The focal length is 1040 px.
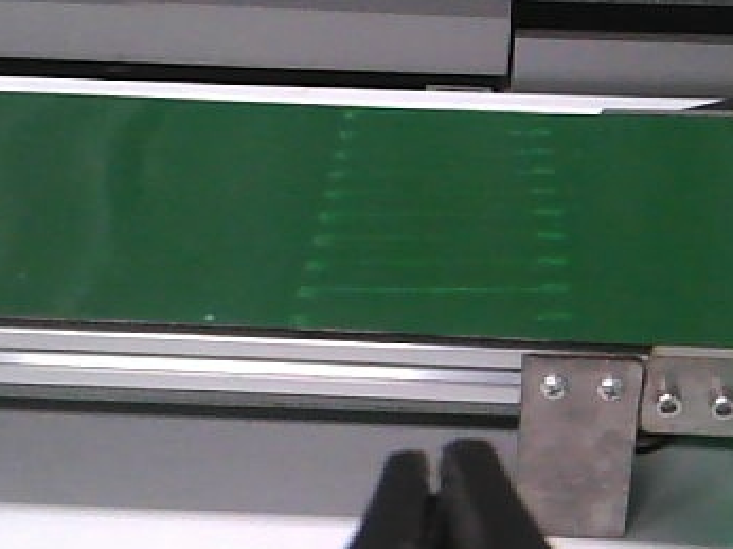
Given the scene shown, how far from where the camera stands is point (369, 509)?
98 mm

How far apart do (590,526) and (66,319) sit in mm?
168

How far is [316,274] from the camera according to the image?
319 mm

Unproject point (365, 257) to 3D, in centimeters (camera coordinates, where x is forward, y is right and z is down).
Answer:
(32.7, 0.0, -0.5)

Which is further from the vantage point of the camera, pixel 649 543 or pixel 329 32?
pixel 329 32

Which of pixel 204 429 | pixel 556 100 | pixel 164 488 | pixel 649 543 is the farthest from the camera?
pixel 556 100

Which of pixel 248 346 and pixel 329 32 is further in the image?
pixel 329 32

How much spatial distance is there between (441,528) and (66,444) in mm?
295

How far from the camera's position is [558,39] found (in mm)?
584

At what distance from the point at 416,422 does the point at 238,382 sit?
85mm

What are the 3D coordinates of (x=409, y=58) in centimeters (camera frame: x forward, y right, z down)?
(60.0, 2.5, -12.5)

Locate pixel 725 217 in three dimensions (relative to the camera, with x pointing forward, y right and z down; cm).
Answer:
(34.3, 12.0, -1.9)

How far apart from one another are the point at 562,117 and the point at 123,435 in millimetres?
202

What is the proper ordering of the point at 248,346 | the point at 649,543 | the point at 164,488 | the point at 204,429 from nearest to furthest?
the point at 248,346 → the point at 649,543 → the point at 164,488 → the point at 204,429

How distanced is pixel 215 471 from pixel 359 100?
288 mm

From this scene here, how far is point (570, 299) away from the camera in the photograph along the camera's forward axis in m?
0.306

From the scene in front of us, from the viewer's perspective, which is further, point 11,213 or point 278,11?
point 278,11

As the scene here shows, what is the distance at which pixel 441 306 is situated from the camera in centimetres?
30.4

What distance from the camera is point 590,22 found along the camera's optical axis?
579 millimetres

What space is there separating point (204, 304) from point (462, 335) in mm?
76

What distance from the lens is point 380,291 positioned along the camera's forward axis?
31.1 centimetres

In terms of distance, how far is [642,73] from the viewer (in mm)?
590

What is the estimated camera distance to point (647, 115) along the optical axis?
1.337ft
